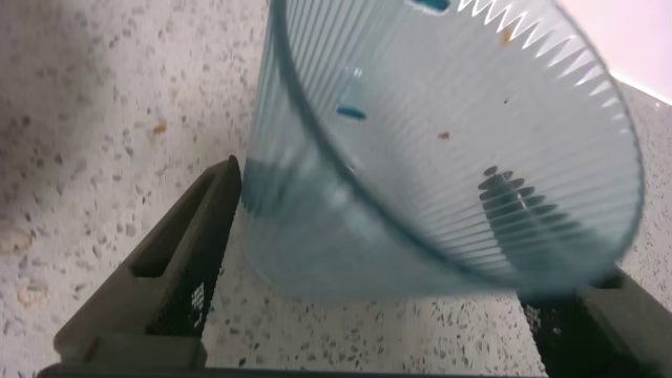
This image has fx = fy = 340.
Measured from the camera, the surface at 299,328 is six inches away.
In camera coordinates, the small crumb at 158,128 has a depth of six inches.
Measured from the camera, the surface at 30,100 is five inches away.
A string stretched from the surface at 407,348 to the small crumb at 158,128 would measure six inches.
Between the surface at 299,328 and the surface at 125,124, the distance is four inches.
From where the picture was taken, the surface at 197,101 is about six inches away.
